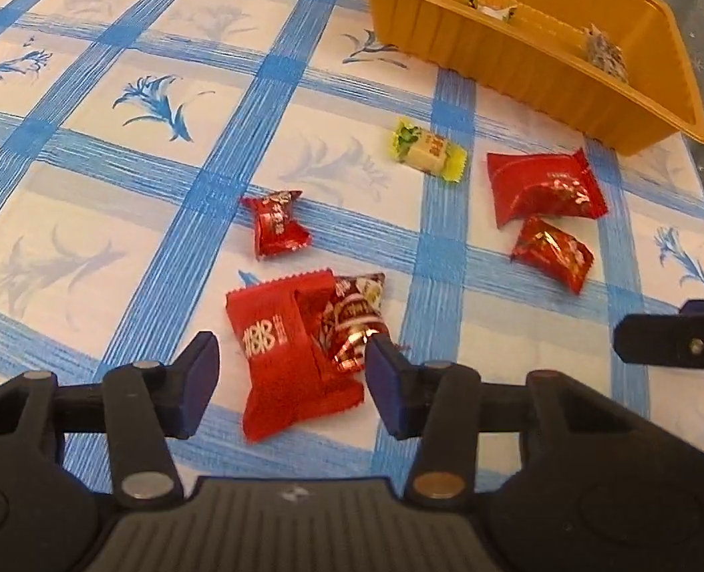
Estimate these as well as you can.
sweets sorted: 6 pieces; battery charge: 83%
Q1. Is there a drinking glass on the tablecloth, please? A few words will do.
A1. No, there isn't.

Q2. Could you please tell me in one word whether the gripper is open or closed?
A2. Open

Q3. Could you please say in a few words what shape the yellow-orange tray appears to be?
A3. Roughly rectangular

Q4. The big red packet located at (542, 193) vs the large red packet located at (284, 357): how much deeper into the scene is the first? (Unit: metres) Number only.
A4. 0.072

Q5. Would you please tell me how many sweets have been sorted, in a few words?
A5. 6 pieces

